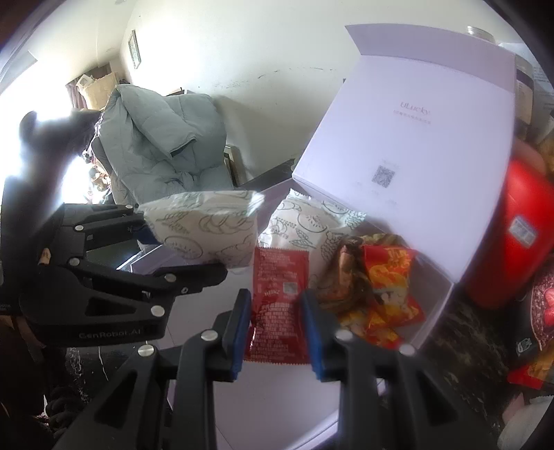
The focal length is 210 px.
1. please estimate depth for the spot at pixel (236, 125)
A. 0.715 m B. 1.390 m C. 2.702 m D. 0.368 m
A. 0.715 m
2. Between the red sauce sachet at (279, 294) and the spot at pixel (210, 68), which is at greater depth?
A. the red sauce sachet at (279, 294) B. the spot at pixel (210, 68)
B. the spot at pixel (210, 68)
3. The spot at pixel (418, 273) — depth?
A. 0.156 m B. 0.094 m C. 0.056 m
A. 0.156 m
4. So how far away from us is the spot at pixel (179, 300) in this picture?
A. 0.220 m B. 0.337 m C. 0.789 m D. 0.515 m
A. 0.220 m
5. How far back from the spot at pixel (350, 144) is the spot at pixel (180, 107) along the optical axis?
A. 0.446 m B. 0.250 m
A. 0.446 m
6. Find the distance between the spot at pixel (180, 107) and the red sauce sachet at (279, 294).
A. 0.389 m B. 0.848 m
B. 0.848 m
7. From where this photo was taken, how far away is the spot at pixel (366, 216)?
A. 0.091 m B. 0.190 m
B. 0.190 m
